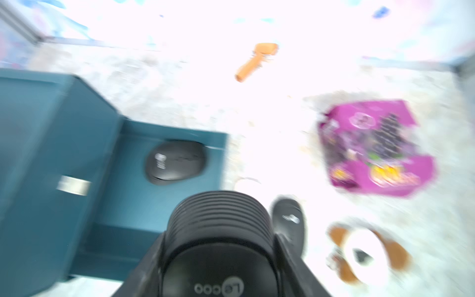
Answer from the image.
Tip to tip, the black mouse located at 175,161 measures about 0.095 metres.
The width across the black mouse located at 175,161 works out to 0.065 metres.
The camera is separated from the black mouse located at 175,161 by 0.261 metres.
